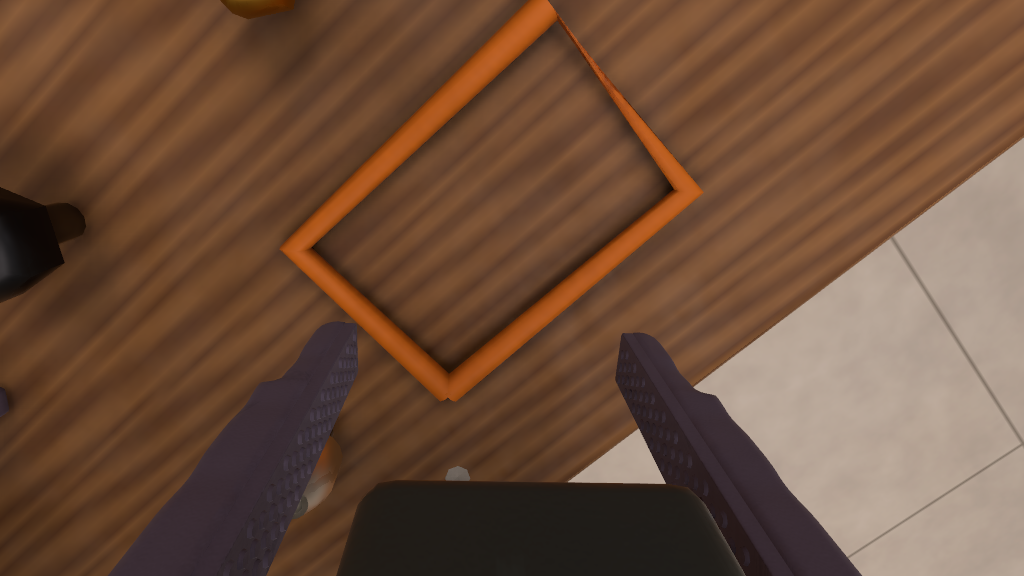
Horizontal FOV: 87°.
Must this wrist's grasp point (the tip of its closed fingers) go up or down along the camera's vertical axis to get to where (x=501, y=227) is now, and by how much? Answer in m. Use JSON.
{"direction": "up", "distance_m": 0.054}

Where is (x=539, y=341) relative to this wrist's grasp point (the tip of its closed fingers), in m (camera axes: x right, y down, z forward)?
(0.023, 0.012, 0.159)

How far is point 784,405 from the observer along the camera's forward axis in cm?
135.7

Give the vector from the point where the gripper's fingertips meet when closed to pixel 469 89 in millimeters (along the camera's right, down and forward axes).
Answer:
(-14, -118, 98)

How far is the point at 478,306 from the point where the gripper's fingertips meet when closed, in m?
0.150

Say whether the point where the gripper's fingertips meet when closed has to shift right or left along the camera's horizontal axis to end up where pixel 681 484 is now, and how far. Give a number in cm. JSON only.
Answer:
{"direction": "right", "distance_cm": 4.4}

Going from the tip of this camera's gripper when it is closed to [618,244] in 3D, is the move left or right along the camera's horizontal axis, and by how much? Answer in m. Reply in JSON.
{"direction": "right", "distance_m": 0.065}

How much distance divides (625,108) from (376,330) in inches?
7.04

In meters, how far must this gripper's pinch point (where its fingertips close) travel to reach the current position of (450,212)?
0.147

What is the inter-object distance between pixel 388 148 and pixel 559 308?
0.411ft

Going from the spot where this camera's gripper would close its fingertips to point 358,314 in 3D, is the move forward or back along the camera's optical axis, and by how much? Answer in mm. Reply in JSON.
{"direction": "forward", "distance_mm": 130}

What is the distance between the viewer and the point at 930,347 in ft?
4.359

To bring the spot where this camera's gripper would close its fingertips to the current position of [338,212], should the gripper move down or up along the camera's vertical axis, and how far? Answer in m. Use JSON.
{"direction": "up", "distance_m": 0.059}

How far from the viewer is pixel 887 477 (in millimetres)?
1451

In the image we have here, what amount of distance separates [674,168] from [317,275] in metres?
0.198

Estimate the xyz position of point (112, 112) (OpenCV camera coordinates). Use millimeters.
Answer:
(-202, -89, 271)

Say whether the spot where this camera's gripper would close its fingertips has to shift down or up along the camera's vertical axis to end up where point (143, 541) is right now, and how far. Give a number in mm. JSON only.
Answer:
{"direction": "down", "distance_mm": 17}

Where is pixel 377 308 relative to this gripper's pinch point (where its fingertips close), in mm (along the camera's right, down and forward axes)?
(-70, -8, 140)

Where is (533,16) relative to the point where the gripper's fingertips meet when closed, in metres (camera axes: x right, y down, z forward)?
(0.017, -0.149, 0.089)

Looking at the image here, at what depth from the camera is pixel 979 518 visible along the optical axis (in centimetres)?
151.7
